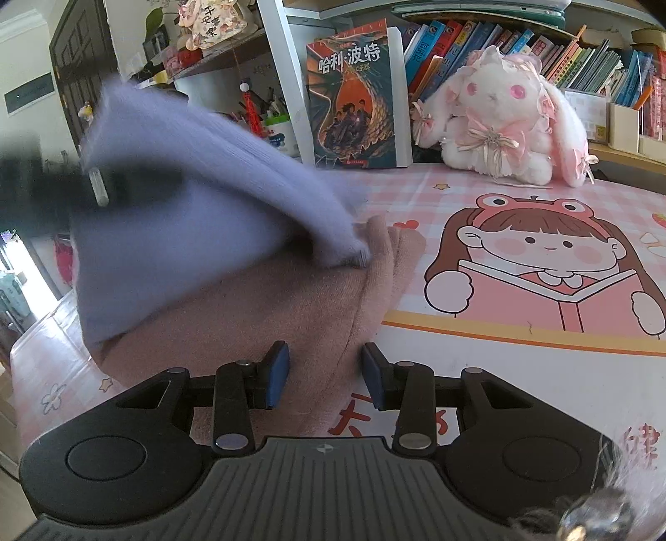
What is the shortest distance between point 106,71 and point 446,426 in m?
1.98

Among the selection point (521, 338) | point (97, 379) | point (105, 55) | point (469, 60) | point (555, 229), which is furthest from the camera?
point (105, 55)

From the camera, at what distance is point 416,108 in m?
0.40

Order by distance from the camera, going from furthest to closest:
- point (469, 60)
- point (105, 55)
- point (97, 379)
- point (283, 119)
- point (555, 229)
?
1. point (105, 55)
2. point (283, 119)
3. point (469, 60)
4. point (555, 229)
5. point (97, 379)

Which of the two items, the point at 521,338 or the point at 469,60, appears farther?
the point at 469,60

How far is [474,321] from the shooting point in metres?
0.17

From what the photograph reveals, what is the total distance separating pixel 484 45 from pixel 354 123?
26.2cm

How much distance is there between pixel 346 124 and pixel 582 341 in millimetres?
427

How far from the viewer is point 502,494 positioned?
0.04 meters

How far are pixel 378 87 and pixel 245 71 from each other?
658 mm

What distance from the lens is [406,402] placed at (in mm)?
72

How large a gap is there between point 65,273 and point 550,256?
8.961 feet

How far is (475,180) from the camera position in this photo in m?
0.35

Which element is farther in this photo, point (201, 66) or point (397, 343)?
point (201, 66)

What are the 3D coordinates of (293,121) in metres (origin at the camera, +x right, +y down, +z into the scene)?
(-0.052, -0.282, 0.513)

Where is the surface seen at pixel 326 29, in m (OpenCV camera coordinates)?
(0.009, -0.539, 0.518)

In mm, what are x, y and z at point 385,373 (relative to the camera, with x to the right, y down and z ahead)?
(21, 31, 97)

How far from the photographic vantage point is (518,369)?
13.5cm

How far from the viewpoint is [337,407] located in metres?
0.13

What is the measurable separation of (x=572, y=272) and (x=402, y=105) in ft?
1.06

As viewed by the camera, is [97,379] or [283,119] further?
[283,119]

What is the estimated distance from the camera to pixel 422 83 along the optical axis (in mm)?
414

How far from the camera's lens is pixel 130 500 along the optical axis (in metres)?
0.04
